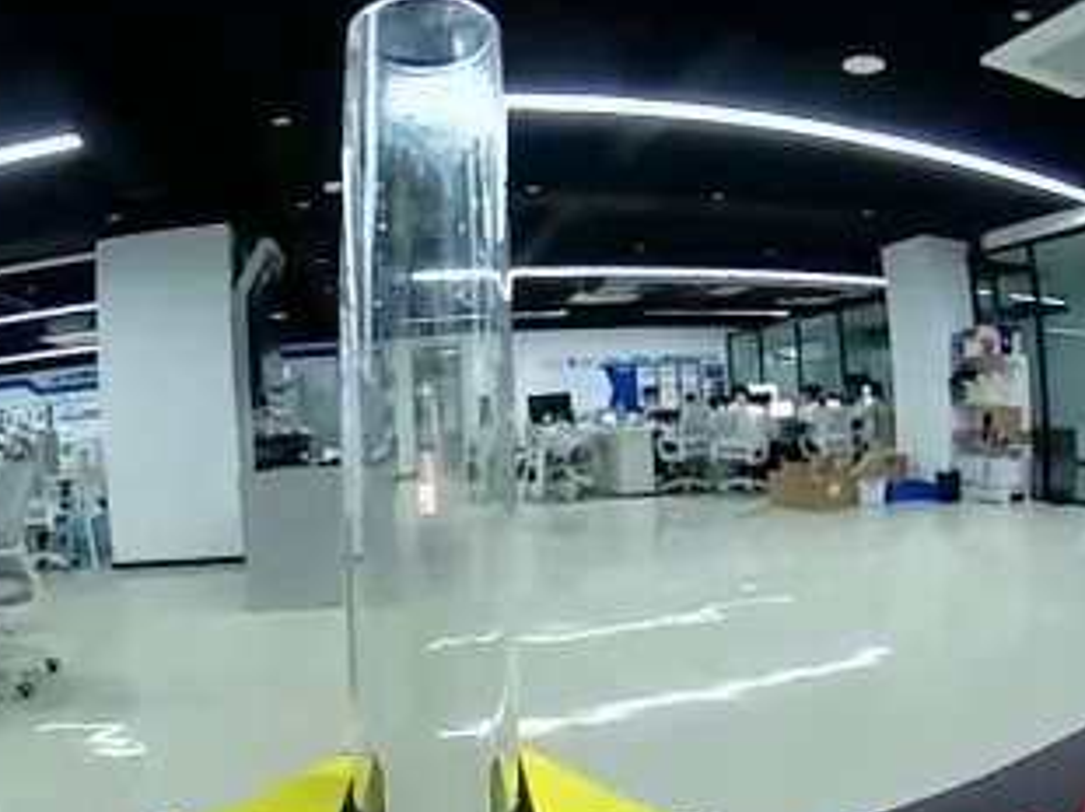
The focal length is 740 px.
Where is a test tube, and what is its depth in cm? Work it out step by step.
Position in the image: (428, 481)
Opposite edges: (343, 456), (507, 452)
Size in pixels = √((507 − 343)² + (456 − 452)²) = 164 px
Real size ≈ 2.1 cm
Distance = focal length × real size / size in pixels = 740 × 2.1 / 164 = 9.5 cm
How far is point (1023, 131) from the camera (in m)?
3.27
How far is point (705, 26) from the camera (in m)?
2.78
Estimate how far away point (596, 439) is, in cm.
565.5
